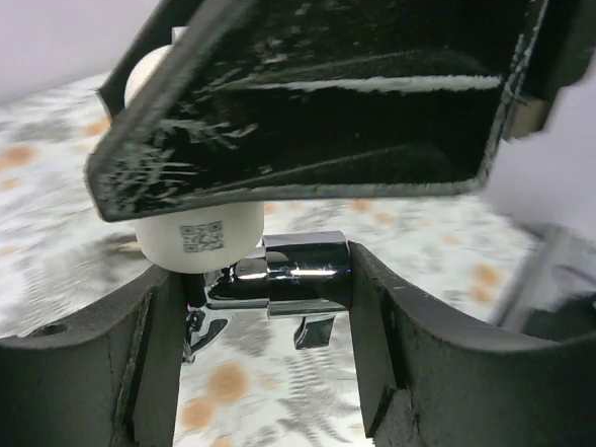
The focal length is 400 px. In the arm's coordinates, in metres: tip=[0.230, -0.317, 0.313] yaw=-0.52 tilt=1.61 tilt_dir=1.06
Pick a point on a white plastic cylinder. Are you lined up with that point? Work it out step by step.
White plastic cylinder: at (205, 239)
Spot straight below the gripper: (272, 257)
Offset right in the image ≈ -0.024 m
Offset up in the image ≈ -0.024 m (measured parallel to the ground, though from here the point appears above the landing spot)
Image right, in the arm's axes = (cos(yaw), sin(yaw)) = (cos(-0.52), sin(-0.52)) = (0.868, -0.497)
Image up, in the arm's axes = (-sin(yaw), cos(yaw)) = (0.497, 0.868)
Move = offset right · image right + offset up · image up = -0.024 · (0.868, -0.497) + (-0.024) · (0.497, 0.868) = (-0.033, -0.009) m
Target = tip + move = (0.230, -0.317) + (-0.033, -0.009) = (0.197, -0.326) m
Length of the move = √((-0.033)² + (-0.009)²) = 0.034 m
Lined up (within 0.02 m)? 0.034 ≥ 0.02, so no
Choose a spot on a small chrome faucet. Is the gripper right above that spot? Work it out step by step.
Small chrome faucet: at (298, 275)
Spot straight below the gripper: (272, 257)
Offset right in the image ≈ 0.006 m
Offset up in the image ≈ -0.015 m
Image right, in the arm's axes = (cos(yaw), sin(yaw)) = (cos(-0.52), sin(-0.52)) = (0.868, -0.497)
Image up, in the arm's axes = (-sin(yaw), cos(yaw)) = (0.497, 0.868)
Move = offset right · image right + offset up · image up = 0.006 · (0.868, -0.497) + (-0.015) · (0.497, 0.868) = (-0.002, -0.016) m
Target = tip + move = (0.230, -0.317) + (-0.002, -0.016) = (0.228, -0.333) m
Length of the move = √((-0.002)² + (-0.016)²) = 0.016 m
Lined up (within 0.02 m)? 0.016 < 0.02, so yes
